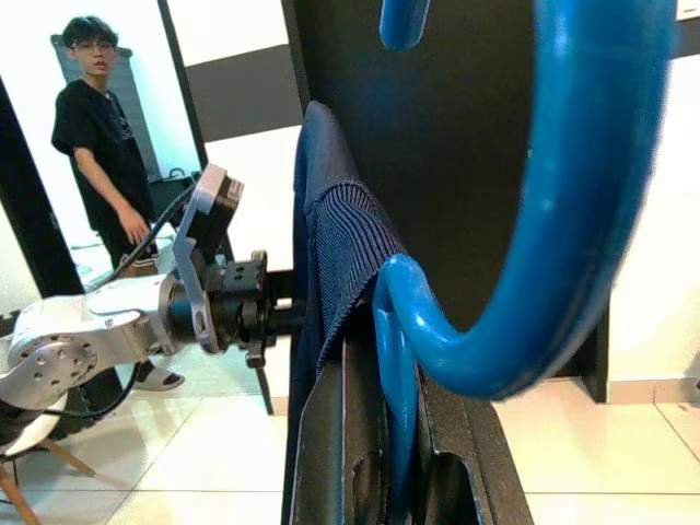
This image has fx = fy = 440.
1. Distance of the spot at pixel x=172, y=34 from camera < 200 cm?
yes
2. between the spot at pixel x=644, y=142 and the spot at pixel x=200, y=218 which is further from camera
the spot at pixel x=200, y=218
3. depth check: the spot at pixel x=397, y=478 vs the spot at pixel x=202, y=225, which is farther
the spot at pixel x=202, y=225
4. What's the distance between the spot at pixel x=397, y=478 and the spot at pixel x=223, y=346?
25.1 cm
5. Tell me how far into the scene the spot at pixel x=223, y=346 sits, measured from the camera.
29.9 cm
6. Tell me if the spot at pixel x=179, y=266 is nearer to the camera than 20 cm.
no
7. Judging from the image, how far is the spot at pixel x=200, y=218 from the spot at pixel x=644, y=142?
24.9 cm
